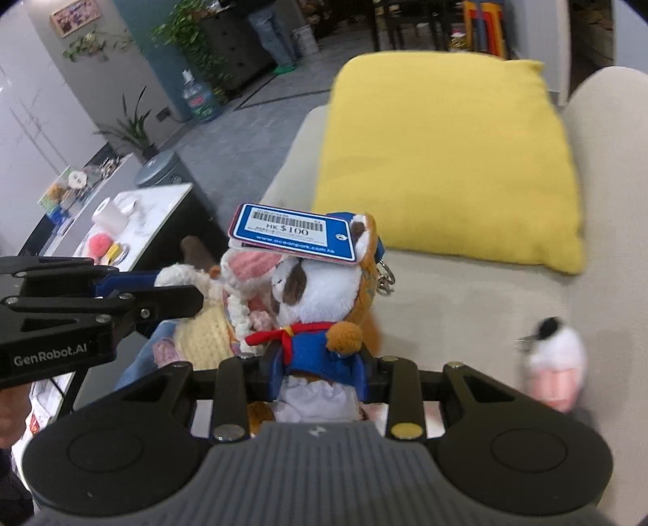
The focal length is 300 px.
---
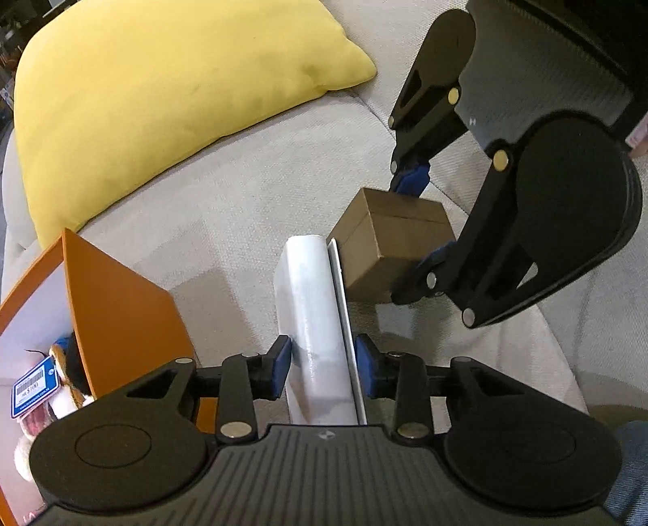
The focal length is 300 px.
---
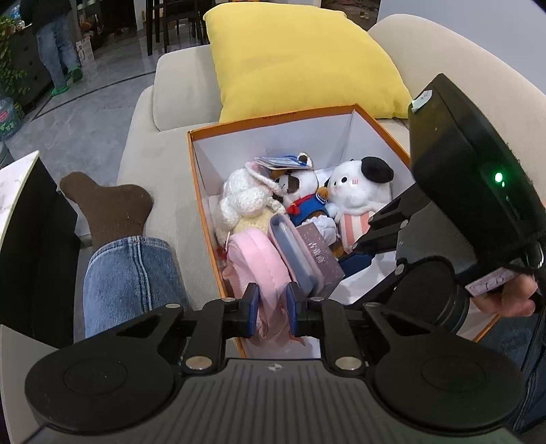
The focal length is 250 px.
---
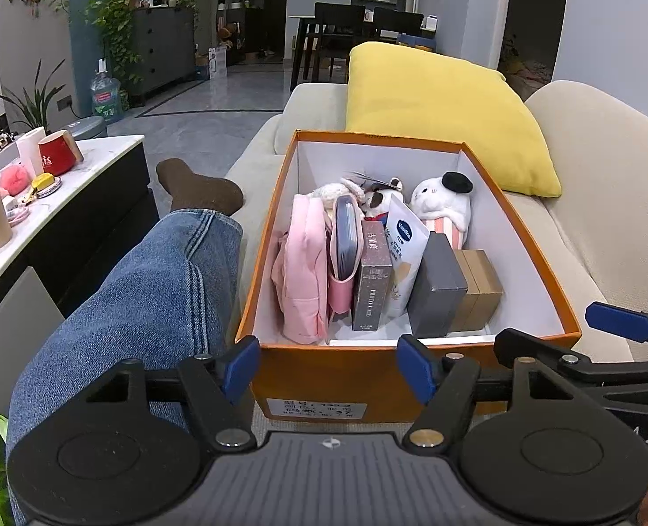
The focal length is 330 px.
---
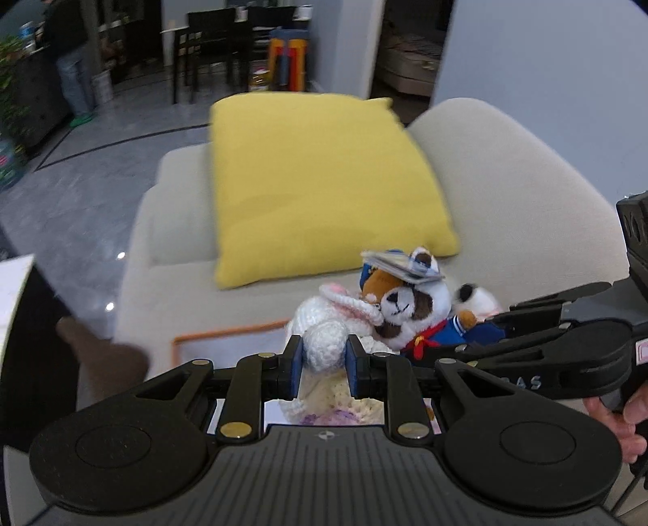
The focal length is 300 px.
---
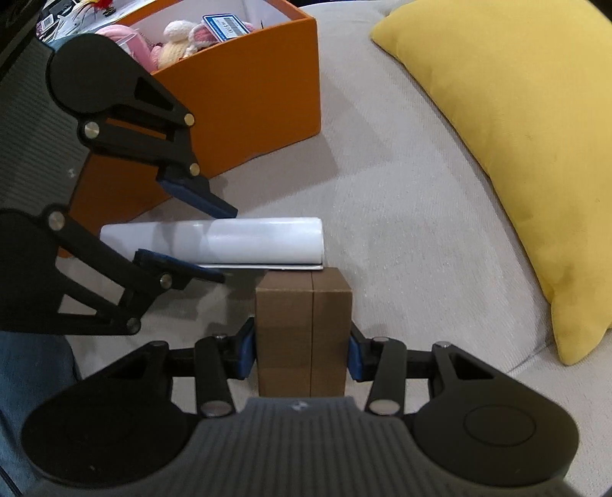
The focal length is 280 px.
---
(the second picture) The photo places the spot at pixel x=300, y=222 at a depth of 22.6cm.
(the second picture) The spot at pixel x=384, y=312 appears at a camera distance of 20.5cm.
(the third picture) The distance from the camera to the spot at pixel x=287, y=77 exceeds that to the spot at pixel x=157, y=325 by 28.6cm.
